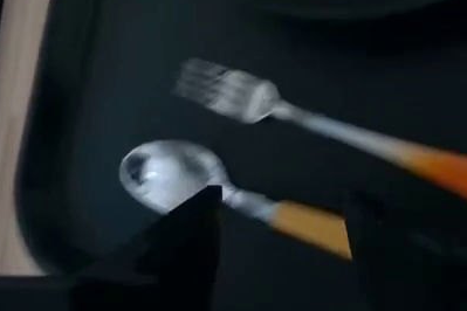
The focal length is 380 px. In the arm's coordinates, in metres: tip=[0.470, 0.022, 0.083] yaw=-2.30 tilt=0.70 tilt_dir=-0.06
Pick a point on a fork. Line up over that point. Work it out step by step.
Fork: at (349, 138)
Where the gripper would land: (356, 209)
Offset right in the picture ~ -0.001 m
Offset up in the picture ~ 0.033 m
Picture right, in the arm's axes = (cos(yaw), sin(yaw)) = (cos(-2.30), sin(-2.30)) = (-0.666, -0.746)
Picture up, in the arm's axes = (-sin(yaw), cos(yaw)) = (0.746, -0.666)
Move = offset right * picture right + offset up * picture up = -0.001 * (-0.666, -0.746) + 0.033 * (0.746, -0.666) = (0.025, -0.021) m
Goal = tip + move = (0.470, 0.022) + (0.025, -0.021) = (0.495, 0.001) m
Length of the move = sqrt(0.025**2 + (-0.021)**2) = 0.033 m
Lined up before the move (within 0.02 m)? 0.033 >= 0.02, so no
